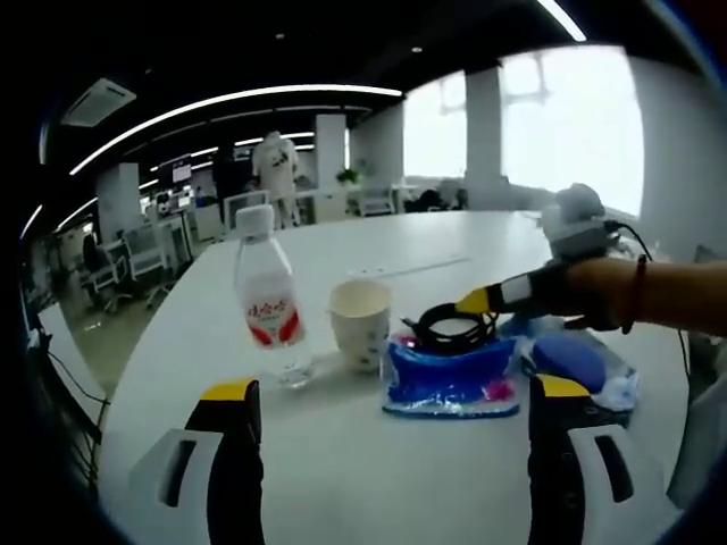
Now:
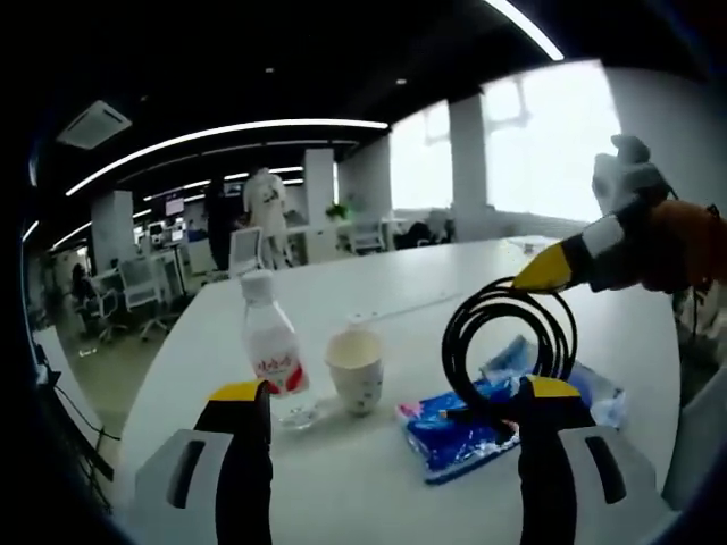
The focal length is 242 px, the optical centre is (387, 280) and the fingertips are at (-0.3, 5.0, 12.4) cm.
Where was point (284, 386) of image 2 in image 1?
[277, 336]
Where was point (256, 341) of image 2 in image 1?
[249, 285]
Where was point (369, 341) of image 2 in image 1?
[376, 290]
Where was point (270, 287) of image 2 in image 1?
[268, 221]
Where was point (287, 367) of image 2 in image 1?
[281, 312]
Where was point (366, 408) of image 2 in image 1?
[371, 366]
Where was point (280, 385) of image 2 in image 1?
[272, 334]
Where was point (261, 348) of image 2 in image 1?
[254, 291]
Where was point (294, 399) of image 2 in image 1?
[288, 351]
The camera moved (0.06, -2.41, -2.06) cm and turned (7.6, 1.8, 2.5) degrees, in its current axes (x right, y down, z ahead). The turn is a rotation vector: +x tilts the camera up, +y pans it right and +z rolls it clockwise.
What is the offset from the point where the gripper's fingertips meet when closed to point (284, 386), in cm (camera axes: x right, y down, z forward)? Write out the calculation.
Same point in image 1: (277, 336)
Lens distortion: too large to triangulate
Depth by eye ~ 19.7 cm
Right of the camera ~ -9.7 cm
Down from the camera ~ 10.0 cm
Offset = (right, down, depth) - fingertips = (-9.7, 10.0, 19.7) - (-0.3, 5.0, 12.4) = (-9.4, 5.0, 7.3) cm
Between the fingers? no
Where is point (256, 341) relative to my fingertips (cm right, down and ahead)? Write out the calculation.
Same point in image 1: (249, 285)
Lens distortion: too large to triangulate
Depth by eye ~ 18.2 cm
Right of the camera ~ -11.4 cm
Down from the camera ~ 5.3 cm
Offset = (right, down, depth) - fingertips = (-11.4, 5.3, 18.2) - (-0.3, 5.0, 12.4) = (-11.1, 0.3, 5.8) cm
Between the fingers? no
